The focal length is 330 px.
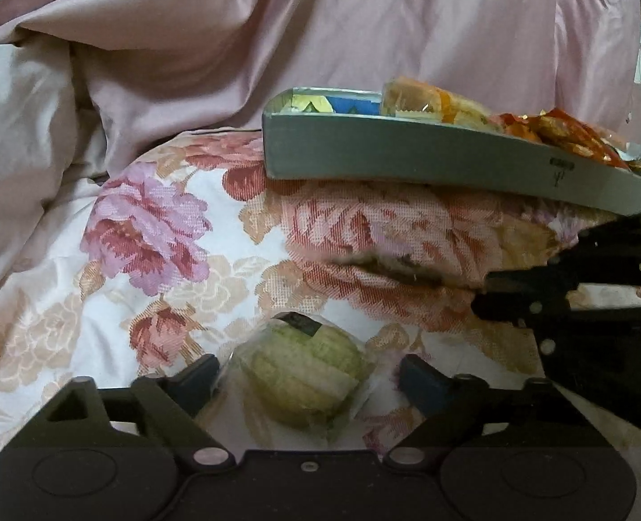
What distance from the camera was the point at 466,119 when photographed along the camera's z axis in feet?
0.577

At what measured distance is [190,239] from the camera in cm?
20.7

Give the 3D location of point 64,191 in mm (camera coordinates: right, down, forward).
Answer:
(-245, -71, 248)

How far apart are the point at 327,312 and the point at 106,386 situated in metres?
0.128

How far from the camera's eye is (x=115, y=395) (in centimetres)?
7.7

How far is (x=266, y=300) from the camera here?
189mm

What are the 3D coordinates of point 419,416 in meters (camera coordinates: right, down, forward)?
(0.045, 0.070, 0.134)

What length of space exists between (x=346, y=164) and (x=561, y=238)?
0.580ft

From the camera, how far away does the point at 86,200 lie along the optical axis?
9.90 inches

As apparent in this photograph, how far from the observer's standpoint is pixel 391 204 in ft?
0.673

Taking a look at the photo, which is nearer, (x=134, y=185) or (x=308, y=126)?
(x=308, y=126)

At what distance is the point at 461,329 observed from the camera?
0.178 meters

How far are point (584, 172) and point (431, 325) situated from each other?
0.153 m

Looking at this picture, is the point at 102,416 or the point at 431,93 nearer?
the point at 102,416

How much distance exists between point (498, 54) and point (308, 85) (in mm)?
329

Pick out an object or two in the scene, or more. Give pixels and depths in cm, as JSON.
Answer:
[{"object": "grey tray", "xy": [396, 159], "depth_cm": 17.2}, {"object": "round green pastry", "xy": [302, 383], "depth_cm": 12.7}, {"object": "packet", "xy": [396, 271], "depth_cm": 20.9}]

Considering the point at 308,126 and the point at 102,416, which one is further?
the point at 308,126

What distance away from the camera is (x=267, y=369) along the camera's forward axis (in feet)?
0.427
